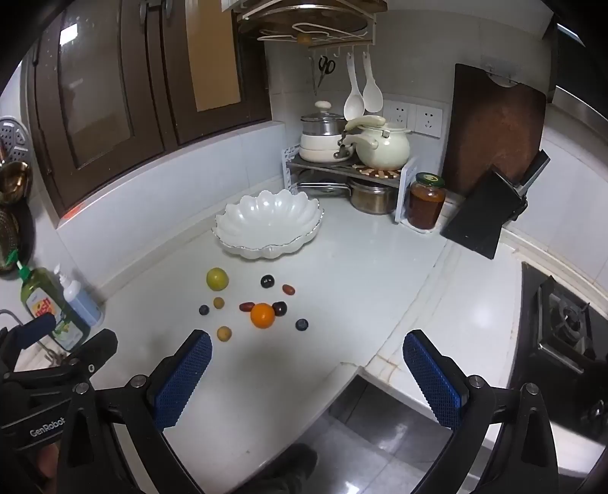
Question: Report the depth value at pixel (213, 293). Use a full sentence.
Answer: In this image, the depth of pixel (213, 293) is roughly 0.474 m.

Question: Report the depth value at pixel (488, 223). Use a full sentence.
Answer: Looking through the camera, pixel (488, 223) is about 0.451 m away.

Question: Is it pixel (225, 367) or pixel (381, 203) that's closer to the camera? Use a full sentence.
Answer: In the depth comparison of pixel (225, 367) and pixel (381, 203), the closer one is pixel (225, 367).

Question: closer to camera: pixel (222, 138) or pixel (126, 133)? Use a full sentence.
Answer: Of pixel (222, 138) and pixel (126, 133), the shallower in depth is pixel (126, 133).

Question: what depth is pixel (455, 163) at
Use a full sentence.
Answer: The z-distance from the camera to pixel (455, 163) is 0.522 m.

Question: how far is it pixel (381, 203) to pixel (455, 163)
Use a full sentence.
Answer: The Euclidean distance from pixel (381, 203) to pixel (455, 163) measures 0.260 m.

